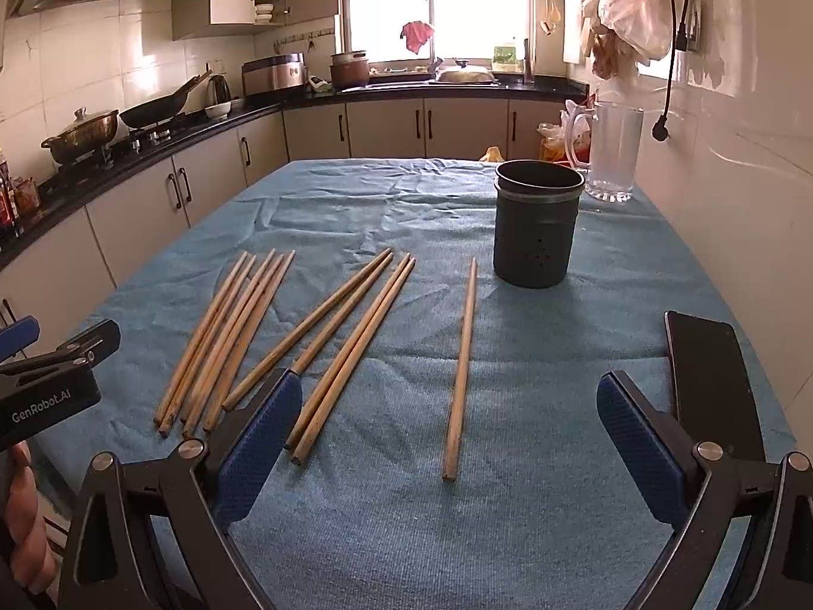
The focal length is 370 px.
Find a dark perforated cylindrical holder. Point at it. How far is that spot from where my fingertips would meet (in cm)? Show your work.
Where the fingertips would meet: pixel (452, 367), depth ≈ 12.9 cm
Dark perforated cylindrical holder: pixel (536, 203), depth ≈ 28.7 cm
Forward = object depth - fingertip depth = 28.7 - 12.9 = 15.8 cm
Right of the fingertips ≈ 7.0 cm
Down from the fingertips ≈ -8.8 cm
Straight-line distance = √(forward² + right² + down²) = √(15.8² + 7.0² + (-8.8)²) = 19.4 cm
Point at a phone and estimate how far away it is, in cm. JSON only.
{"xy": [714, 402], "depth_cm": 19.4}
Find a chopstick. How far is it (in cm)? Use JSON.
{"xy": [454, 434], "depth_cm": 19.8}
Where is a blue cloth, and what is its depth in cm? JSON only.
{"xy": [543, 533], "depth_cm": 14.6}
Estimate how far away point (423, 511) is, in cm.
16.0
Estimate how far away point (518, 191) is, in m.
0.29
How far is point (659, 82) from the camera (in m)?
0.66
